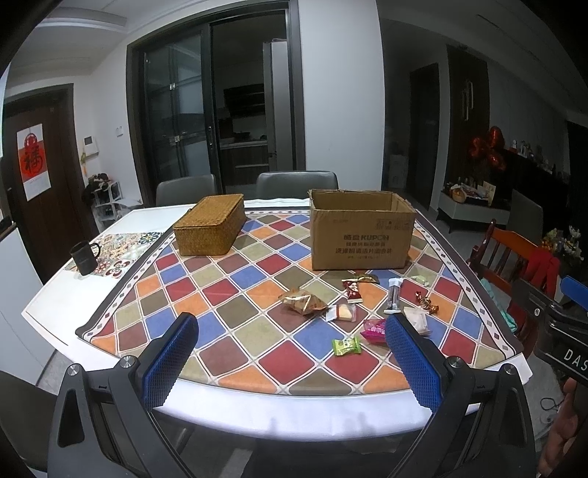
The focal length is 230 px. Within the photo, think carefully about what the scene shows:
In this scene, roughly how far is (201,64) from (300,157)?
1.164m

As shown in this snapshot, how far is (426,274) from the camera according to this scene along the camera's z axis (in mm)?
484

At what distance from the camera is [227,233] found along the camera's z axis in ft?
2.011

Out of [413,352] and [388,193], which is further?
[388,193]

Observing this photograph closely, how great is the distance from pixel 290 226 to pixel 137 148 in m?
1.829

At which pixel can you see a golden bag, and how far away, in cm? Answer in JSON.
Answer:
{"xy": [303, 302], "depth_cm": 39.6}

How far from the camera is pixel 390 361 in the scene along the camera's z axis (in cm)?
30.8

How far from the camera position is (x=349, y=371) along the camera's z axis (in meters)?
0.300

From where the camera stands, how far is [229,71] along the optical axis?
8.997 ft

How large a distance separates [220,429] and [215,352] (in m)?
0.136

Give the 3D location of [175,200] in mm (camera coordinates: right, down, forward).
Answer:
(-612, -258, 1067)

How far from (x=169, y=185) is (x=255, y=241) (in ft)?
2.463

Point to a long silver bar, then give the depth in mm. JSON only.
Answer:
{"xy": [394, 294], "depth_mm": 416}

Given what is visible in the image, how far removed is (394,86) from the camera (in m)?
2.741

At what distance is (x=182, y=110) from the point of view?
1.484 metres

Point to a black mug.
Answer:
(85, 257)

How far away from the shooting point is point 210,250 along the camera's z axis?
1.942ft

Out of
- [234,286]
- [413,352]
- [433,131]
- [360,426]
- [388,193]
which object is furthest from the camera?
[433,131]

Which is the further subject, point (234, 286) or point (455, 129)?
point (455, 129)

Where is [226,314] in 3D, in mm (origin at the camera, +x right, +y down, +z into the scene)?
(-126, 126, 418)

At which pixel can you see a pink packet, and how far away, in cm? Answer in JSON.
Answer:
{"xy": [374, 329], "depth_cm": 32.8}

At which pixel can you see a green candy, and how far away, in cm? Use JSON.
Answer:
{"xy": [346, 346], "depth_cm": 33.0}

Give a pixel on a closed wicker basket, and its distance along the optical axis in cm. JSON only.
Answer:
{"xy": [210, 230], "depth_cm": 56.0}
